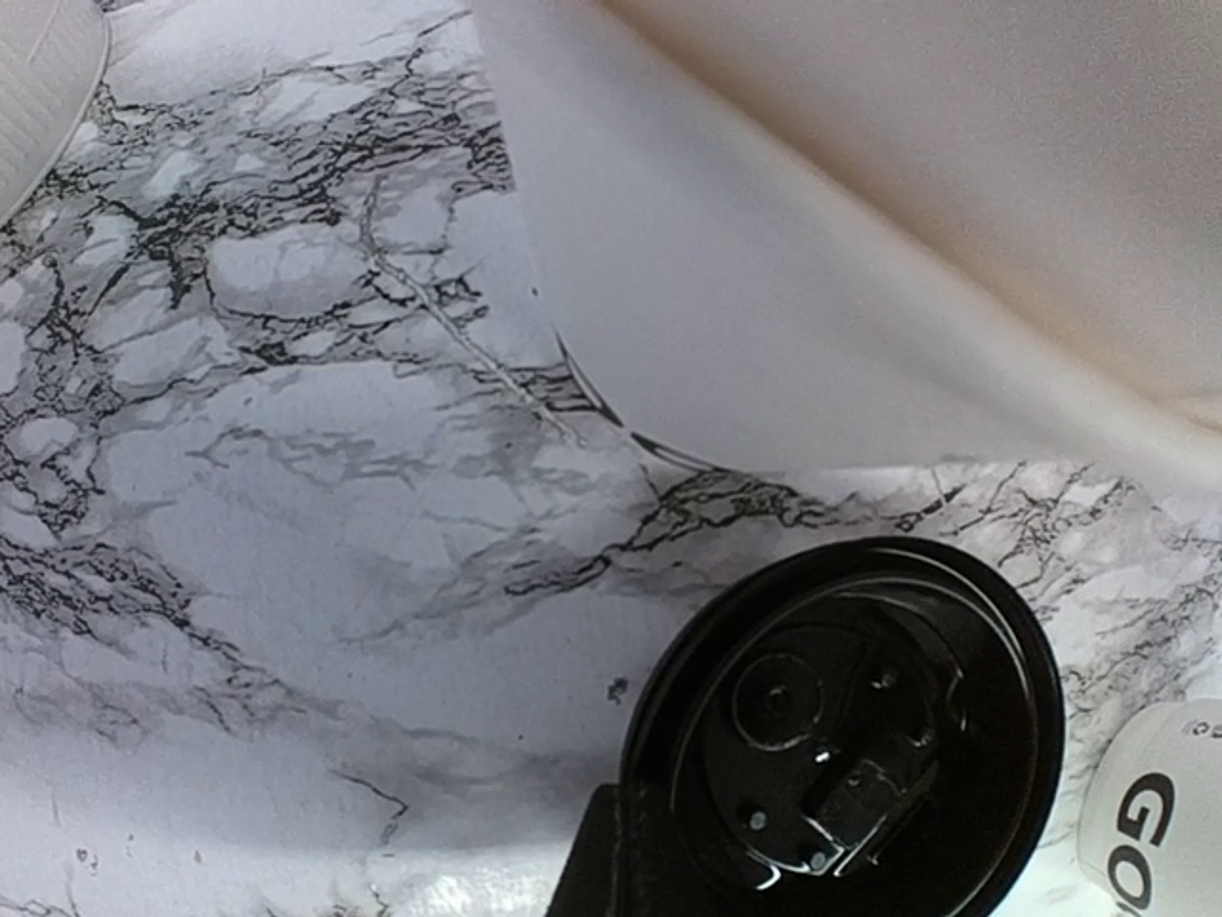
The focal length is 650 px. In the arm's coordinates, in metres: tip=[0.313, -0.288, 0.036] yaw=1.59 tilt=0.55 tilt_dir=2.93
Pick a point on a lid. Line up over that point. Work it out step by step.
Lid: pixel (850, 725)
Going straight down, the gripper lands at: (609, 752)
Error right in the image: about 0.044 m
Error up in the image: about 0.006 m
Image right, in the arm's axes = (cos(yaw), sin(yaw)) = (cos(1.59), sin(1.59)) = (-0.019, 1.000)
Image up, in the arm's axes = (-sin(yaw), cos(yaw)) = (-1.000, -0.019)
Move = error right * image right + error up * image up = 0.044 * (-0.019, 1.000) + 0.006 * (-1.000, -0.019) = (-0.007, 0.044) m
Goal = tip + move = (0.313, -0.288) + (-0.007, 0.044) = (0.306, -0.244) m
Distance to move = sqrt((-0.007)^2 + 0.044^2) = 0.045 m
Lined up to begin with (within 0.02 m)? 0.045 >= 0.02, so no
